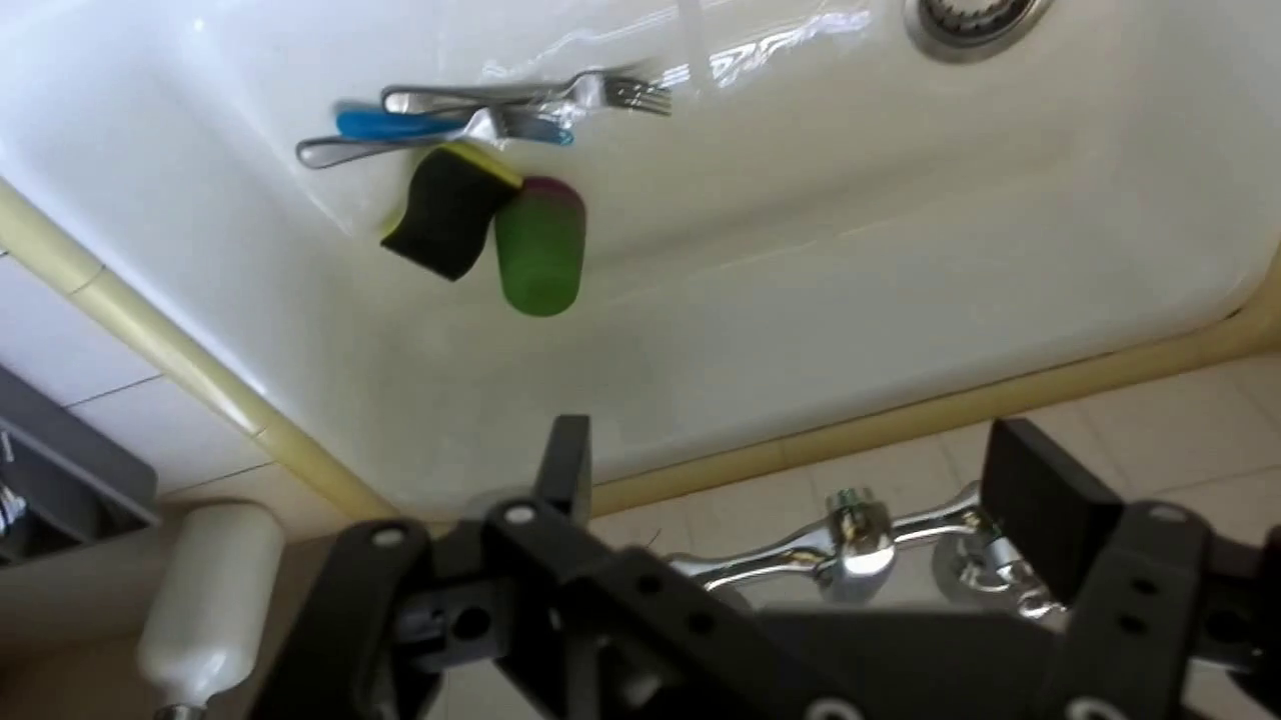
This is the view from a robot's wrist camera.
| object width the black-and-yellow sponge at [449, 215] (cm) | 7.2 |
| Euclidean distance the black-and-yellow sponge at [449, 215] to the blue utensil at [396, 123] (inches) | 3.2 |
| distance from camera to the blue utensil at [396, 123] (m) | 0.543 |
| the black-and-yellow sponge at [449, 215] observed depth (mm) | 597 |
